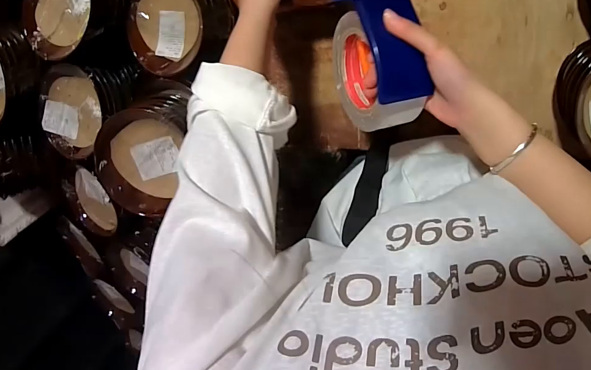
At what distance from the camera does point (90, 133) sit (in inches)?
20.34

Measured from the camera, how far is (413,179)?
412 millimetres

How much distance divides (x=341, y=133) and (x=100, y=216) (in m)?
0.46

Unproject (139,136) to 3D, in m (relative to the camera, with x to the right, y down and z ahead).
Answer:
(-0.203, -0.054, 0.457)

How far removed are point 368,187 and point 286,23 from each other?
10.97 inches

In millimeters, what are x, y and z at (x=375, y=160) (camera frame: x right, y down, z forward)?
(106, -33, 493)

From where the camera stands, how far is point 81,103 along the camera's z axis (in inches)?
19.85

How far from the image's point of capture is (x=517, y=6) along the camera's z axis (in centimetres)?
40.2

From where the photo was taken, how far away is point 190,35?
498 mm

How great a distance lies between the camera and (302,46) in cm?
54.6

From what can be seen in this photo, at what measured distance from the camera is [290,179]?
0.61 metres

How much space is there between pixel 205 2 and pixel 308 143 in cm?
27.4

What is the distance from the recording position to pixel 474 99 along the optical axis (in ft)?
0.94

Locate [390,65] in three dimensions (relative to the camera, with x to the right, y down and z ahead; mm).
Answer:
(80, -100, 299)

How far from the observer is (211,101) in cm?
30.5
